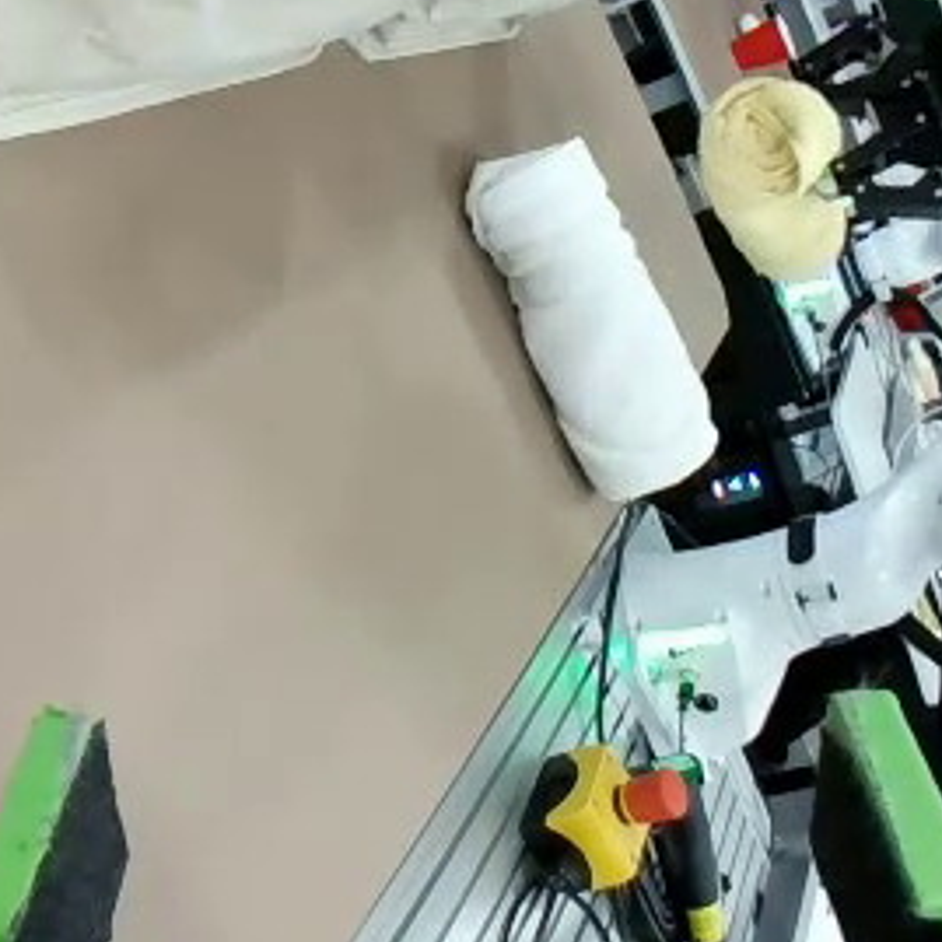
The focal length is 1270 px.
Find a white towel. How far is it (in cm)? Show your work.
Location: (604, 337)
Edges: (518, 155), (667, 483)
Size in the image = √((667 − 518)² + (483 − 155)²) = 360 px
True size ≈ 20.7 cm
Distance from the camera = focal length × true size ÷ size in the image = 1270 × 20.7 ÷ 360 = 73.0 cm
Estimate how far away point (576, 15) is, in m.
1.08
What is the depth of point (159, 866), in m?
0.37
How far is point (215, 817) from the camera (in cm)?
39.6
